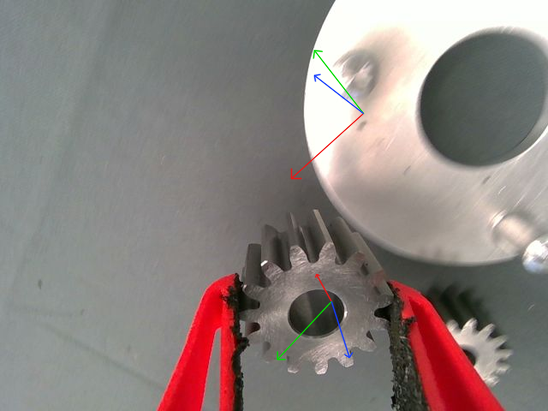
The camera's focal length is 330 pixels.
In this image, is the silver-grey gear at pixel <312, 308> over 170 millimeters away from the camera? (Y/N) N
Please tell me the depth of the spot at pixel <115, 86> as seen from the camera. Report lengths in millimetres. 143
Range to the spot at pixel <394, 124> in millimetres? 131
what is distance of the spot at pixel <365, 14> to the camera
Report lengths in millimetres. 120
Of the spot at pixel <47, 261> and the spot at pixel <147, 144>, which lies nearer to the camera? spot at pixel <147, 144>
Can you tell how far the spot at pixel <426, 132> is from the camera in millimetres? 135
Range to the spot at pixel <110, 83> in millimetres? 143
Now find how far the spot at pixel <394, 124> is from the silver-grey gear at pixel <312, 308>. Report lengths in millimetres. 81
